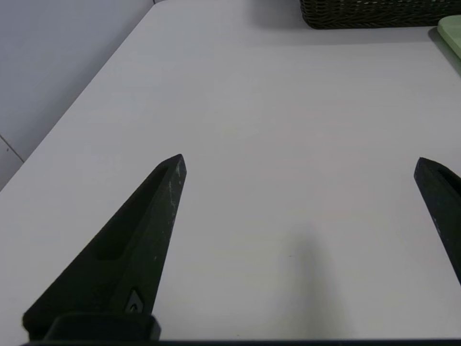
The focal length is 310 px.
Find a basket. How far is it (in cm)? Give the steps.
Position in the image: (327, 13)
Edges: (302, 14), (457, 14)
Size in pixels = 457 - 302 = 155 px
Physical size: about 20.6 cm
Depth = focal length * physical size / size in pixels = 310 * 20.6 / 155 = 41.2 cm
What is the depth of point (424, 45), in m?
0.382
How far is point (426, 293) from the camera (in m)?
0.172
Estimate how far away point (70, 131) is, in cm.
29.1
